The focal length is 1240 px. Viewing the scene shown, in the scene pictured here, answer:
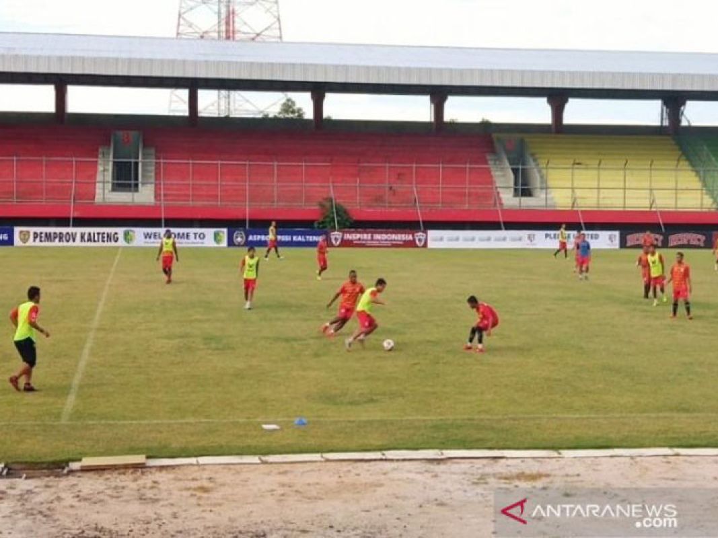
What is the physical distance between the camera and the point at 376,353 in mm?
24576

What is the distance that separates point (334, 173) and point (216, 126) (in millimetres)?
9908

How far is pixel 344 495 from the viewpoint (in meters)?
13.7

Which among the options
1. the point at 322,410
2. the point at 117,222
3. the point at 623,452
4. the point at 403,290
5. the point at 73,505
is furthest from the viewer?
the point at 117,222

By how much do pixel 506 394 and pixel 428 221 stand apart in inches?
1964

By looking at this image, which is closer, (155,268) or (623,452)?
(623,452)

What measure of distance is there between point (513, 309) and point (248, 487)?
62.8 feet

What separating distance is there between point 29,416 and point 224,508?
238 inches

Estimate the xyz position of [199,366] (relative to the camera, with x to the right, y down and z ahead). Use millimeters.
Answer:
(-2931, 1800, 22827)

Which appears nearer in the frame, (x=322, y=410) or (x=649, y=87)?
(x=322, y=410)

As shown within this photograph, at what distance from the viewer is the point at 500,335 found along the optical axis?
27361 millimetres

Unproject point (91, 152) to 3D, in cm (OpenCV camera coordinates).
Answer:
(-1583, -690, 7348)

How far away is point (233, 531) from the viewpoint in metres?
12.3

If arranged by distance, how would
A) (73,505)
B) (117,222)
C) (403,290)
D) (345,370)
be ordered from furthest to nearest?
(117,222)
(403,290)
(345,370)
(73,505)

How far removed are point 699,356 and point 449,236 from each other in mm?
40343

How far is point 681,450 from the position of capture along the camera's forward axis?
52.0ft

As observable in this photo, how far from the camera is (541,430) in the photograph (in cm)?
1735

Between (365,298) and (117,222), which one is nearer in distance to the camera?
(365,298)

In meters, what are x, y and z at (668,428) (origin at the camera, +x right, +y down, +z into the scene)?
(4.36, 2.25, 17.41)

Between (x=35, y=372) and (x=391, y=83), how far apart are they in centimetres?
5411

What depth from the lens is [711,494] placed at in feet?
45.1

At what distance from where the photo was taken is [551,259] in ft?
176

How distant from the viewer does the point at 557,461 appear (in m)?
15.4
